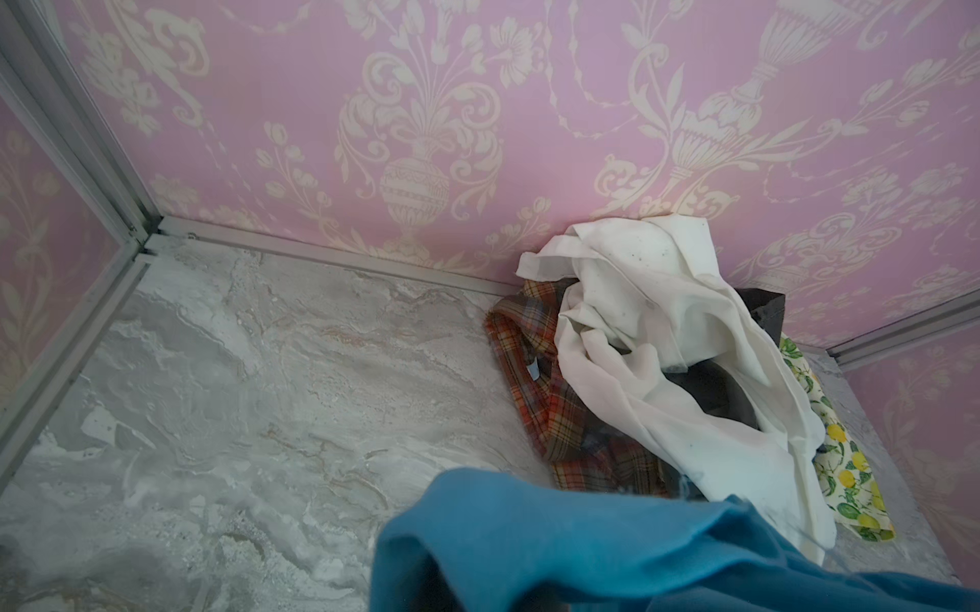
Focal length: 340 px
### Advance the TCP 8 inches along its approach direction: would it remain short of the white cloth at 651,302?
Yes

### left/right distance from the fingertips to the white cloth at 651,302
In inches, please.
right: 7.4

